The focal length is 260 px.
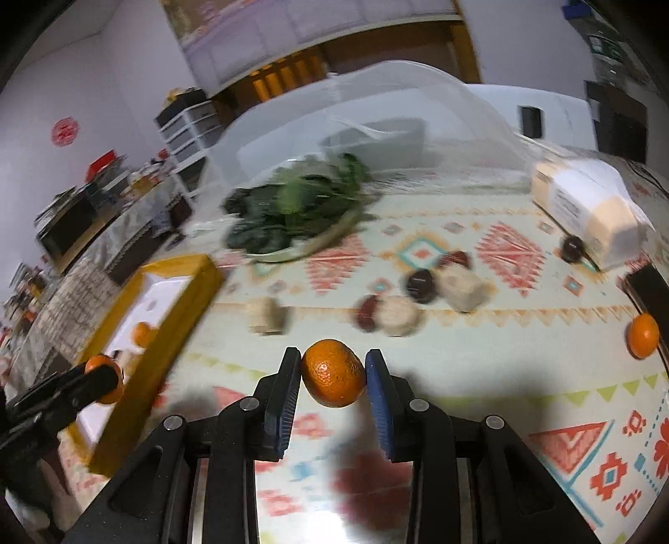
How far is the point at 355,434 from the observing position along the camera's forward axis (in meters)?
0.15

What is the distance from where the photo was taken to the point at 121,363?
228 mm

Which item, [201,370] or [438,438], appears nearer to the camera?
[438,438]

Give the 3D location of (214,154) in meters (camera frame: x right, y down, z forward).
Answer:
(-0.257, -0.298, 0.469)

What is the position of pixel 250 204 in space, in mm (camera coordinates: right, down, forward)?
(-111, -118, 332)

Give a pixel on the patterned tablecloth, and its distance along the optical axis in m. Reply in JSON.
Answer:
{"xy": [519, 356], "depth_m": 0.140}

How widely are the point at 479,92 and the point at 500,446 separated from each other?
911mm

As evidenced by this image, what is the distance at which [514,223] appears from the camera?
0.752 ft

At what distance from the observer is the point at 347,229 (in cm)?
31.8

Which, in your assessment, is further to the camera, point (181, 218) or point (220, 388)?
point (181, 218)

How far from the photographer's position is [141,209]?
1196mm

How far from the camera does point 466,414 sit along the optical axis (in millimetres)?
130

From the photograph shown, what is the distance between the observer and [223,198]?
1.689ft

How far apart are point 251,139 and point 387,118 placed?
0.946 ft

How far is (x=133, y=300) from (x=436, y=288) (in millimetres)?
497

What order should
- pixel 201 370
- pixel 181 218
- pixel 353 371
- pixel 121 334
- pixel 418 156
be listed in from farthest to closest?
pixel 181 218, pixel 121 334, pixel 418 156, pixel 201 370, pixel 353 371

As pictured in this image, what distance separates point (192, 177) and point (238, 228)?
148.7 cm

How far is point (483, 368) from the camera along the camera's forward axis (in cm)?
14.6
